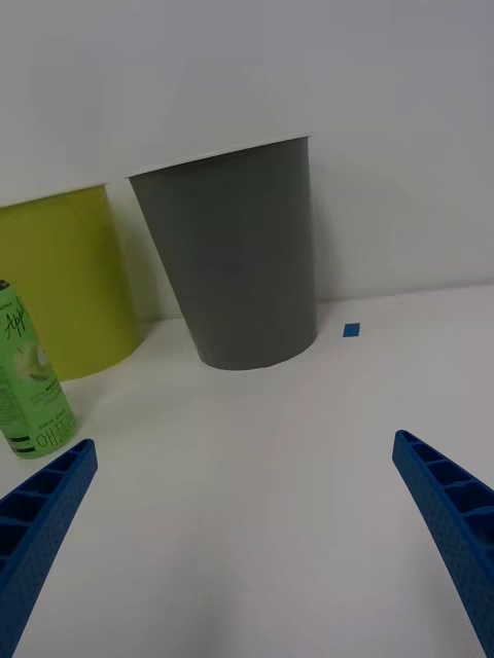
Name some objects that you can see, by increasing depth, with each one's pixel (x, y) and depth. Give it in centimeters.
1. green can: [37, 418]; 37.4 cm
2. dark gray bin: [231, 232]; 38.9 cm
3. yellow bin: [61, 255]; 47.1 cm
4. blue square: [351, 330]; 50.0 cm

